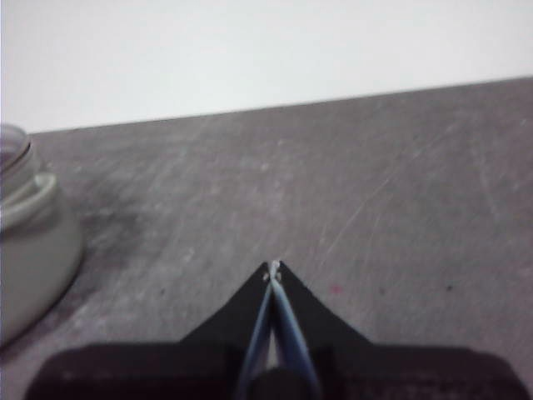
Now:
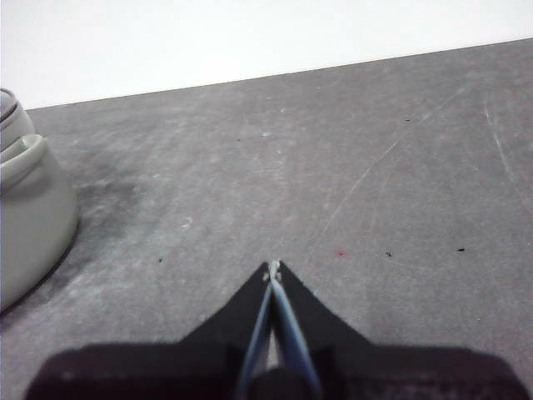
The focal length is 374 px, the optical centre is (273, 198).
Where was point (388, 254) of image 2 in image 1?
[381, 291]
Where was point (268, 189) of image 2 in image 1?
[267, 222]
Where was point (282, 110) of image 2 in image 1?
[280, 142]
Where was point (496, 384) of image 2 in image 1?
on the gripper
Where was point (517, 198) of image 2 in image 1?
[501, 238]
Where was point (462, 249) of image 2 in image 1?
[450, 288]
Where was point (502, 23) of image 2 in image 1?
[489, 63]
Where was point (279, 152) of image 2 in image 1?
[277, 184]
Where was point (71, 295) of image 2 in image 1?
[76, 325]
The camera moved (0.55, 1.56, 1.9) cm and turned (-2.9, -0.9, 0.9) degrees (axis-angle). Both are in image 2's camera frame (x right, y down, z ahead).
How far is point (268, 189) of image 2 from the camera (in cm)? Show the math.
In image 1: (267, 222)
Lens distortion: small
Corrected for the turn = (267, 222) rotated by (2.9, 0.9, -0.9) degrees = (273, 203)
Parallax in y = 203 - 189 = 14 px
Pixels from centre = 203 - 198 = 5 px
Depth = (focal length × move down - pixels from centre × move ahead) / parallax = (374 × 1.56 - 5 × 1.9) / 14 = (583.44 - 9.5) / 14 = 573.94 / 14 = 41.0 cm
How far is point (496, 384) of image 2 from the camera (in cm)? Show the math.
In image 1: it moves with the camera, so can't triangulate
Depth ≈ 5.2 cm
